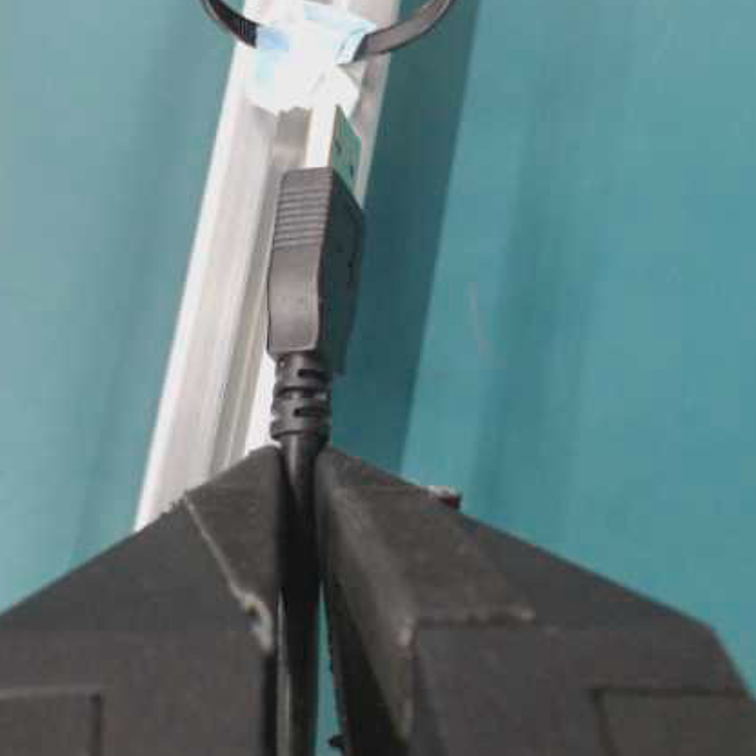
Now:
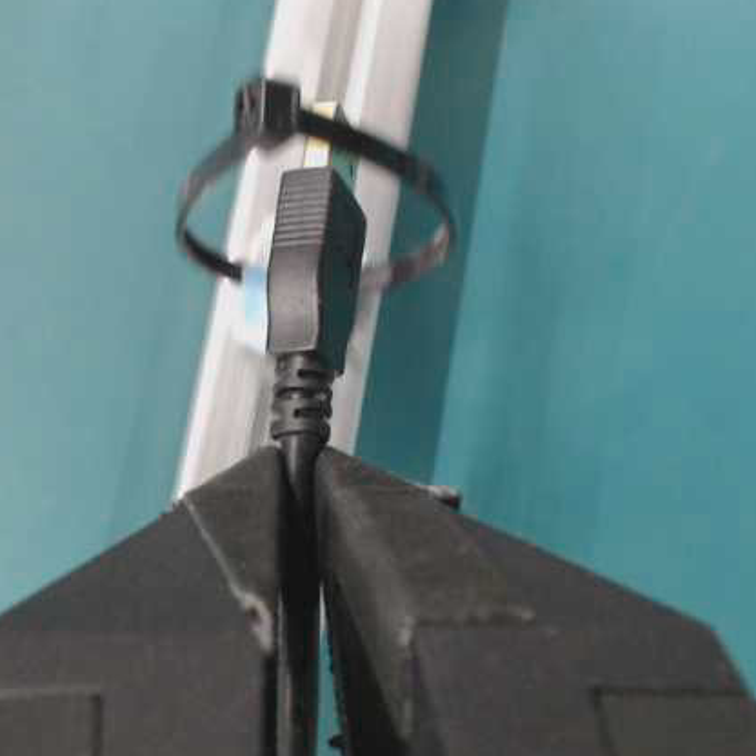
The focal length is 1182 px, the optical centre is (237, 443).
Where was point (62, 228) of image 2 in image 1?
[81, 21]
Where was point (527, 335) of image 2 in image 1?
[526, 128]
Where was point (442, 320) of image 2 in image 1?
[445, 113]
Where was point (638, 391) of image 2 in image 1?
[631, 182]
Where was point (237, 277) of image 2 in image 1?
[251, 38]
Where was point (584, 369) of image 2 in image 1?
[580, 161]
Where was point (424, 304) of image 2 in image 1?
[427, 97]
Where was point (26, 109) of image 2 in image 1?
out of view
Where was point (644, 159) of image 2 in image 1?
out of view
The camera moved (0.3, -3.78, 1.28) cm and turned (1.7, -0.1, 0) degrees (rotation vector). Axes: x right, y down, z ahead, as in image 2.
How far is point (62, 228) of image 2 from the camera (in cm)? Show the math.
Same point in image 1: (81, 21)
Lens distortion: small
Without the rotation = (81, 21) rotated by (-1.7, 0.1, 0) degrees = (85, 60)
Parallax in y = 60 - 228 = -168 px
Pixels from centre = 60 - 443 = -383 px
Depth = (focal length * move down - pixels from centre * move ahead) / parallax = (1182 * (-3.78) - (-383) * 1.28) / (-168) = (-4467.96 - (-490.24)) / (-168) = -3977.72 / (-168) = 23.7 cm
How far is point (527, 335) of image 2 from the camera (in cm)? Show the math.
Same point in image 1: (526, 128)
Lens distortion: small
Without the rotation = (526, 128) rotated by (-1.7, 0.1, 0) degrees = (526, 165)
Parallax in y = 165 - 335 = -170 px
Pixels from centre = 165 - 443 = -278 px
Depth = (focal length * move down - pixels from centre * move ahead) / parallax = (1182 * (-3.78) - (-278) * 1.28) / (-170) = (-4467.96 - (-355.84)) / (-170) = -4112.12 / (-170) = 24.2 cm
